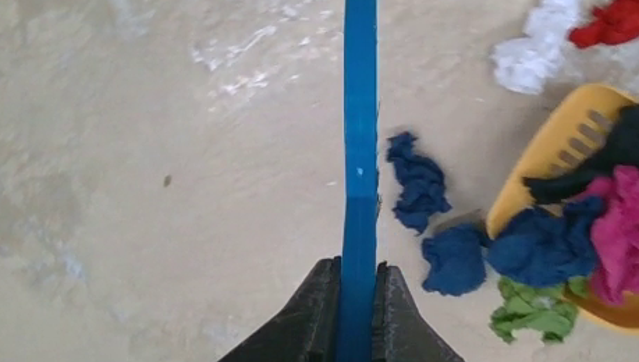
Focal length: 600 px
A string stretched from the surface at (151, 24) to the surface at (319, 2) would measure 4.1 in.
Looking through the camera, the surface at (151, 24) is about 14.7 in away.
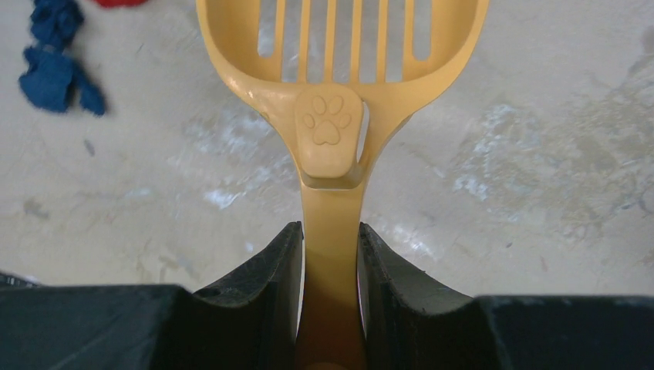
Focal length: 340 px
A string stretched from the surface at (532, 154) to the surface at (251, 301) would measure 10.4 in.
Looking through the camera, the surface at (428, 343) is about 1.9 in away.
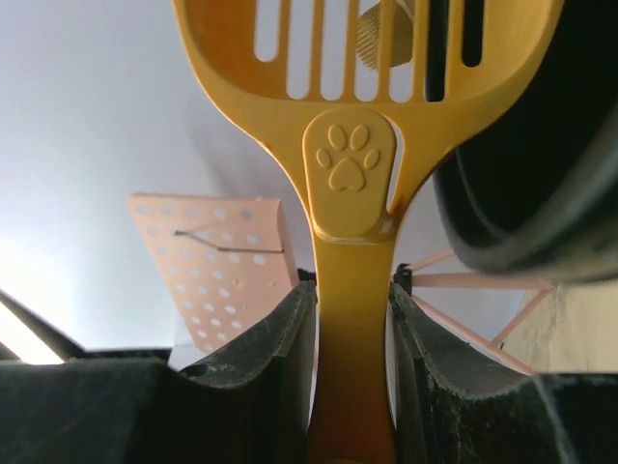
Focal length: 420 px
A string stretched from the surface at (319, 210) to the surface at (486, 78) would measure 2.4 in.
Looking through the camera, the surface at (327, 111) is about 4.0 in away.
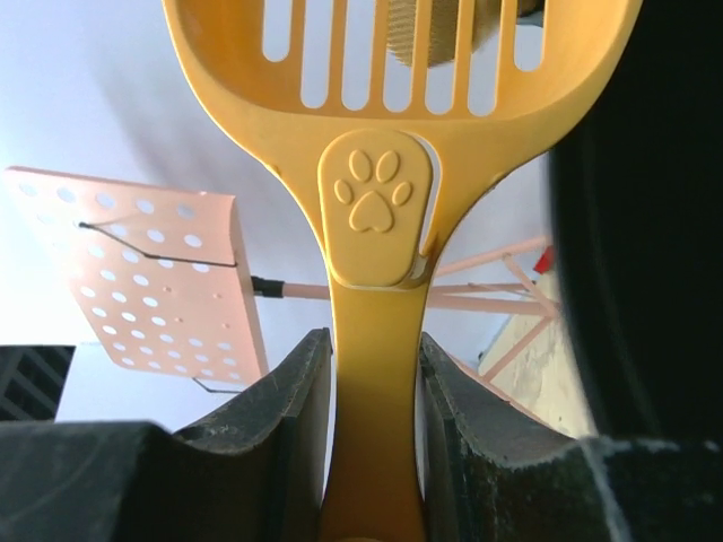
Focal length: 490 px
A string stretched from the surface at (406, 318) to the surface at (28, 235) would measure 33.0 in.
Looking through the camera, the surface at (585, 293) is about 4.7 in away.
